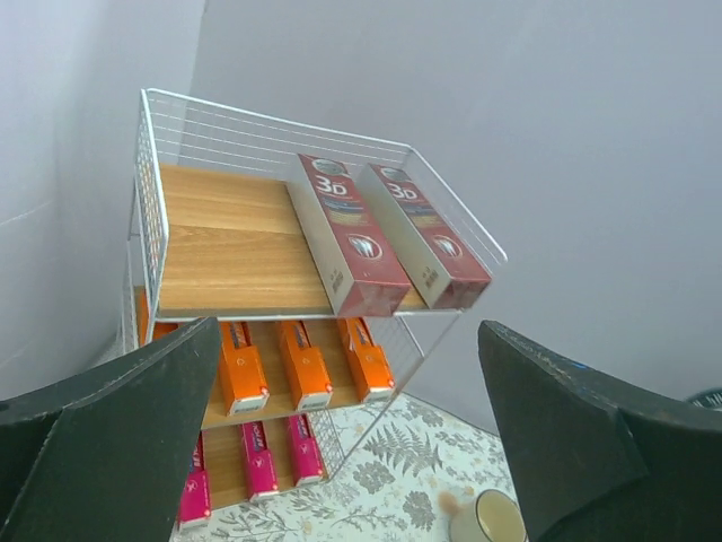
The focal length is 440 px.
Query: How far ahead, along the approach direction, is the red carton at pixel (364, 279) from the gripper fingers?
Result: 0.136 metres
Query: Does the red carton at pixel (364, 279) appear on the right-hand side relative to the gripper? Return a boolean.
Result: True
